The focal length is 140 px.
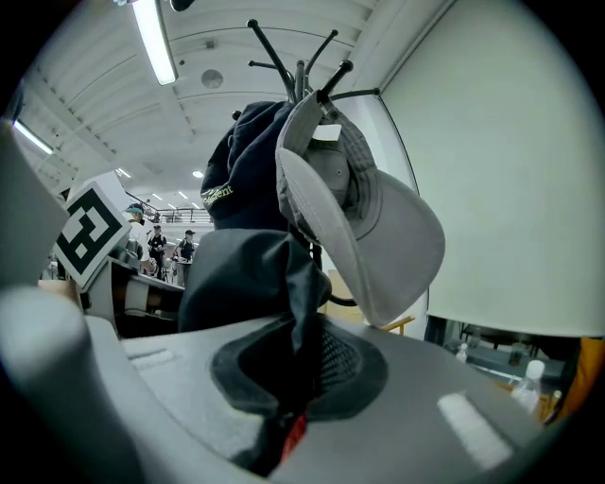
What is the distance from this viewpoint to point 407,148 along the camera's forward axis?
0.76m

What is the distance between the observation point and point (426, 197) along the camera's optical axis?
0.67 m

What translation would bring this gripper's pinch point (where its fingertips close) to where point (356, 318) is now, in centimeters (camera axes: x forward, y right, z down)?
(88.3, 41.9, 53.9)

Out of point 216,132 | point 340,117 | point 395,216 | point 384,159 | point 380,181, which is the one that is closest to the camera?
point 395,216

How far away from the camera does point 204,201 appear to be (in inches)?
6.40

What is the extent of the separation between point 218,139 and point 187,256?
2.51 m

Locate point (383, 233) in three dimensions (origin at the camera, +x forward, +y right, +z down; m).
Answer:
(0.127, 0.077, -0.007)

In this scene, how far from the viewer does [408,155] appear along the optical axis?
764mm

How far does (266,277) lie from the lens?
0.322 feet

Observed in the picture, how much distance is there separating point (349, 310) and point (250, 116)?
4.211ft

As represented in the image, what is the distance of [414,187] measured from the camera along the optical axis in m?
0.73

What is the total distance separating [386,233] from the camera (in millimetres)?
126

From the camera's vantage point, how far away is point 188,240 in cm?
277.3

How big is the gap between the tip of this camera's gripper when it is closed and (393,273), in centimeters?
8.6

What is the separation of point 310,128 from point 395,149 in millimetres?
1006

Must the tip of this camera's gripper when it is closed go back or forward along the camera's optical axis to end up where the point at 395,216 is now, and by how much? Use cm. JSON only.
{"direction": "forward", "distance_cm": 2.1}

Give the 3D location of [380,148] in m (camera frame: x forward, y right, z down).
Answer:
(0.761, 0.497, -0.601)

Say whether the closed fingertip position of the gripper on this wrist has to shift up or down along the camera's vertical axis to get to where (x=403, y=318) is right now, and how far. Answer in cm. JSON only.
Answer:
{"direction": "down", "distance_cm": 34.7}

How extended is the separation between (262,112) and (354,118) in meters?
1.35

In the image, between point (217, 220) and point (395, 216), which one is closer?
point (395, 216)

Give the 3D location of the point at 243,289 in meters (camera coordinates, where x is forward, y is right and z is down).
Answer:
(0.094, -0.043, 0.034)

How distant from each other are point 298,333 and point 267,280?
0.138 feet

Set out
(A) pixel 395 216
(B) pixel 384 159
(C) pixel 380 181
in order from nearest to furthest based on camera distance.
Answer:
(A) pixel 395 216
(C) pixel 380 181
(B) pixel 384 159

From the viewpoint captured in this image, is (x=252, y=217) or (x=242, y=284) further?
(x=252, y=217)

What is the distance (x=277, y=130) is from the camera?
14.0 cm

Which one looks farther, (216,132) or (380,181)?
(216,132)

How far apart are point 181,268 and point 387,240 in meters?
3.69
